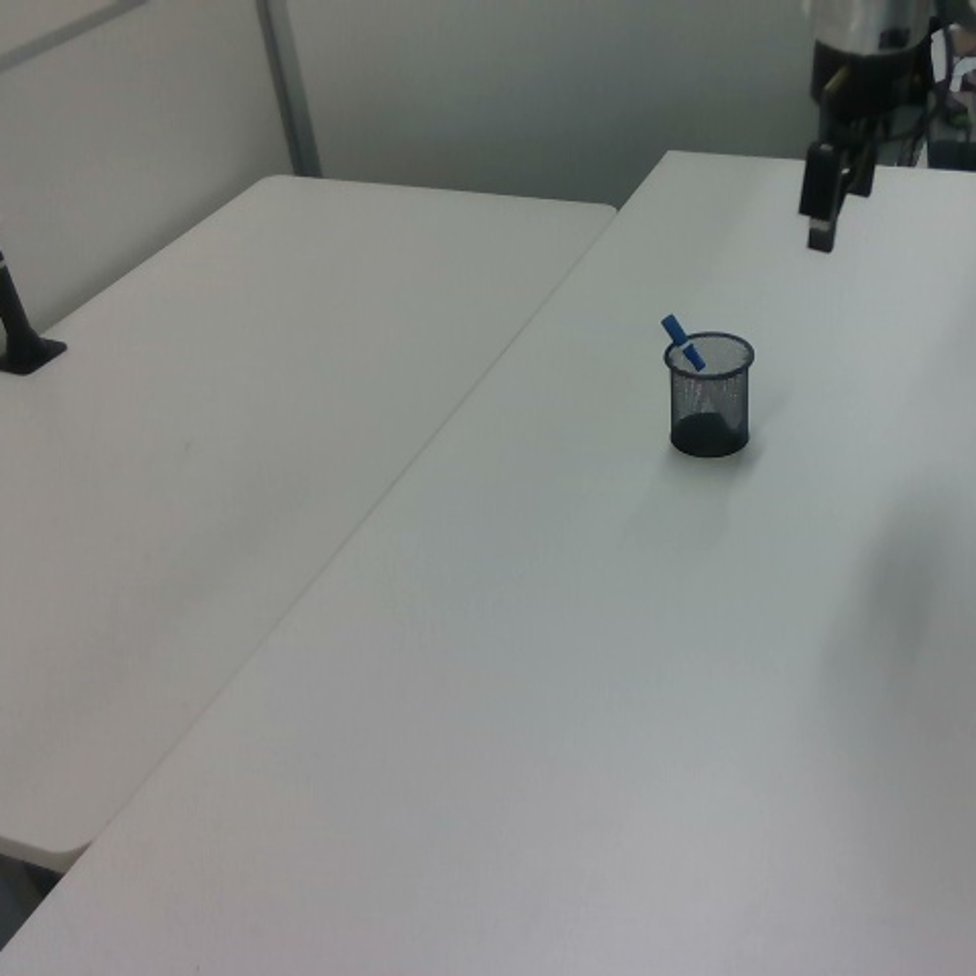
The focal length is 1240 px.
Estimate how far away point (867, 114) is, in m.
0.942
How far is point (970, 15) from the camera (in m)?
0.787
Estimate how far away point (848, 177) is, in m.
0.979
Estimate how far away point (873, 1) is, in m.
0.872
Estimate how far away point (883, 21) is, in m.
0.882
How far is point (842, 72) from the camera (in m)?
0.927
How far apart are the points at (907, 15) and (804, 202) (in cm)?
15.5
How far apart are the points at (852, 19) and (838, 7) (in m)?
0.014
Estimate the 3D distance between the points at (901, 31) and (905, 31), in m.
0.004
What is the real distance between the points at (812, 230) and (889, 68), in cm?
14.2
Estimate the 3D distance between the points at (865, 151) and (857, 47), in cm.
9.6
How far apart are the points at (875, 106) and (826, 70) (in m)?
0.046
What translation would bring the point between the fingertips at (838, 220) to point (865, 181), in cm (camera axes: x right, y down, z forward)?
2.5, -3.6, 1.3
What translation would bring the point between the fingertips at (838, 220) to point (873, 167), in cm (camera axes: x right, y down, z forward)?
3.0, -4.5, 0.1
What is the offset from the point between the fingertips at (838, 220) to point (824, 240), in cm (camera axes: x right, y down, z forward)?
-2.1, 2.7, -4.7
